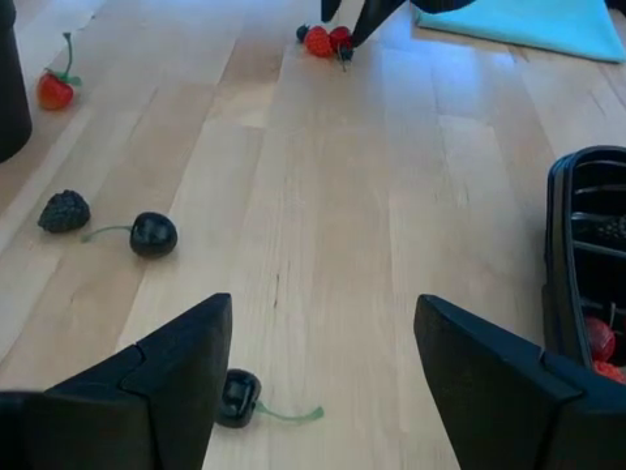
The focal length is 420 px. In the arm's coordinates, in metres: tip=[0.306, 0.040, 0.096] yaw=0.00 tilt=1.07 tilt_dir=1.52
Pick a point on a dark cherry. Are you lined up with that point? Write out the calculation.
Dark cherry: pixel (239, 394)
Going straight down, the gripper lands at: (288, 435)
Gap right in the image ≈ -0.023 m
Gap up in the image ≈ 0.010 m
Image right, in the arm's axes = (cos(yaw), sin(yaw)) = (cos(0.00), sin(0.00)) = (1.000, 0.000)
Image up, in the arm's axes = (-sin(yaw), cos(yaw)) = (0.000, 1.000)
Move = gap right × image right + gap up × image up = -0.023 × (1.000, 0.000) + 0.010 × (0.000, 1.000) = (-0.023, 0.010) m
Goal = tip + move = (0.306, 0.040) + (-0.023, 0.010) = (0.283, 0.050) m
Length of the move = √((-0.023)² + 0.010²) = 0.025 m
Lined up (within 0.02 m)? 0.025 ≥ 0.02, so no
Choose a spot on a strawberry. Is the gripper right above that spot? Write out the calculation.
Strawberry: pixel (56, 89)
Going straight down, the gripper lands at: (288, 435)
Gap right in the image ≈ -0.171 m
Gap up in the image ≈ 0.222 m
Image right, in the arm's axes = (cos(yaw), sin(yaw)) = (cos(0.00), sin(0.00)) = (1.000, 0.000)
Image up, in the arm's axes = (-sin(yaw), cos(yaw)) = (0.000, 1.000)
Move = gap right × image right + gap up × image up = -0.171 × (1.000, 0.000) + 0.222 × (0.000, 1.000) = (-0.171, 0.222) m
Goal = tip + move = (0.306, 0.040) + (-0.171, 0.222) = (0.135, 0.262) m
Length of the move = √((-0.171)² + 0.222²) = 0.280 m
Lined up (within 0.02 m)? 0.280 ≥ 0.02, so no
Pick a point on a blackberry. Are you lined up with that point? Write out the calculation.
Blackberry: pixel (64, 210)
Going straight down, the gripper lands at: (288, 435)
Gap right in the image ≈ -0.128 m
Gap up in the image ≈ 0.108 m
Image right, in the arm's axes = (cos(yaw), sin(yaw)) = (cos(0.00), sin(0.00)) = (1.000, 0.000)
Image up, in the arm's axes = (-sin(yaw), cos(yaw)) = (0.000, 1.000)
Move = gap right × image right + gap up × image up = -0.128 × (1.000, 0.000) + 0.108 × (0.000, 1.000) = (-0.128, 0.108) m
Goal = tip + move = (0.306, 0.040) + (-0.128, 0.108) = (0.178, 0.148) m
Length of the move = √((-0.128)² + 0.108²) = 0.167 m
Lined up (within 0.02 m)? 0.167 ≥ 0.02, so no
